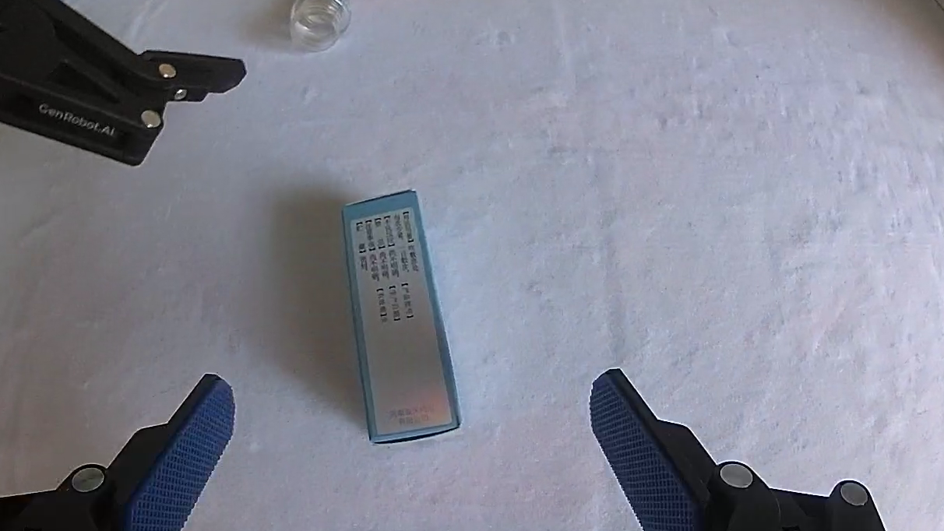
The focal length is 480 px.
How much distance lies between the light blue carton at pixel (x=402, y=316) and the bottle at pixel (x=325, y=5), point to point, in centimetres? Leave out the unit.
16.8

Grasp planning: width of the light blue carton, in centimetres? Leave out the unit.
2.5

Which object has the greater depth, the bottle or the light blue carton?
bottle

